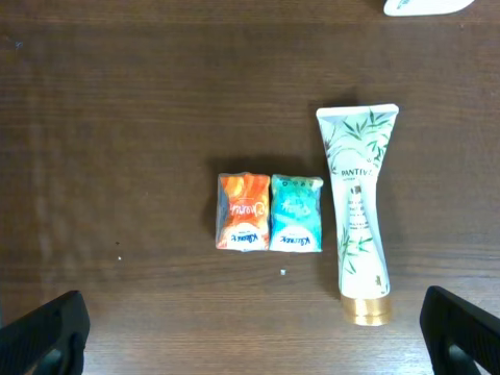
Increasing the gripper's distance from the teal packet requires a lateral move to the left.
Which way the tube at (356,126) moves to reach the orange tissue pack, left or right in the image: left.
Vertical direction of the tube from the orange tissue pack in the frame: up
In image terms, the vertical direction the tube must move to reach the teal packet is down.
